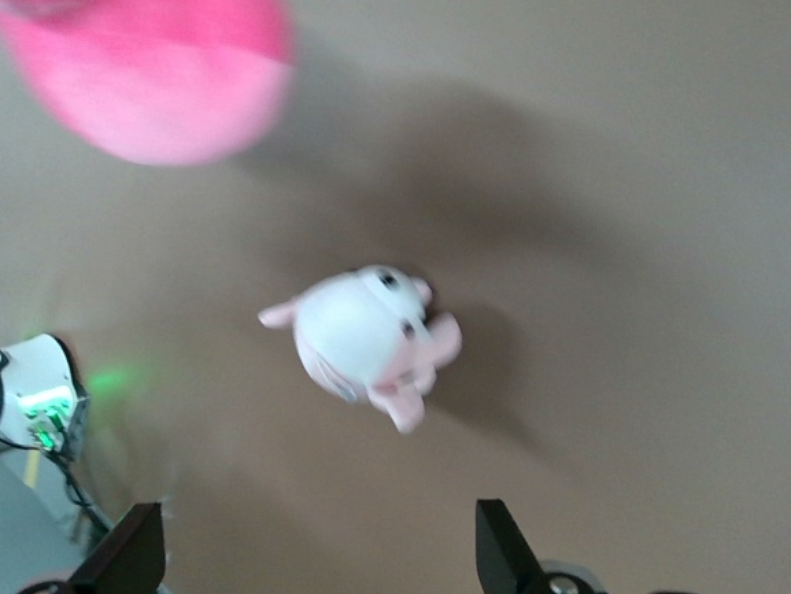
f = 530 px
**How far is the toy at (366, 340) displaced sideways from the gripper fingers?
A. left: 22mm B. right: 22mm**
B. right: 22mm

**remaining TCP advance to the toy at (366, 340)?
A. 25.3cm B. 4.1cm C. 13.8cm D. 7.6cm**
A. 25.3cm

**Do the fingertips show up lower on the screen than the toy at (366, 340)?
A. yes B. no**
A. yes

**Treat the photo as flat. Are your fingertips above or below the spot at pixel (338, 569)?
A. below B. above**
B. above

